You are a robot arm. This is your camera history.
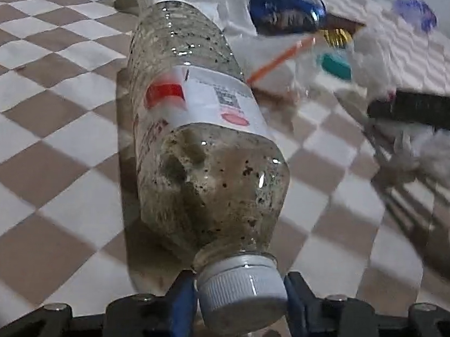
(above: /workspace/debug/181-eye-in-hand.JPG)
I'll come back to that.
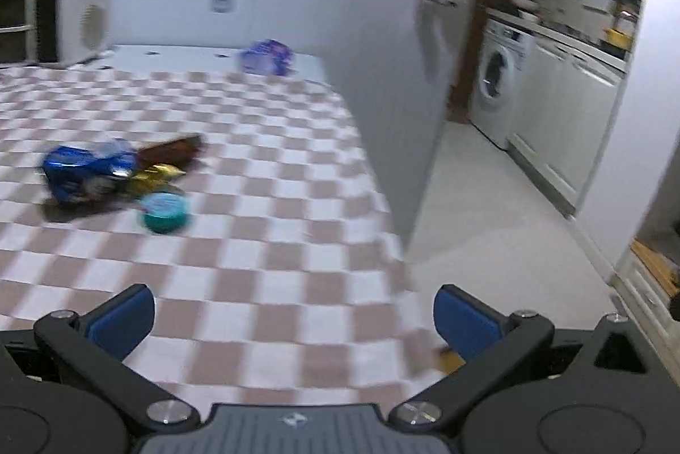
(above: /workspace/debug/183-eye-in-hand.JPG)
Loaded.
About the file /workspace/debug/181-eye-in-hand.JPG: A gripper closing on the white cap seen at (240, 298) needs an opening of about 2.6 cm.
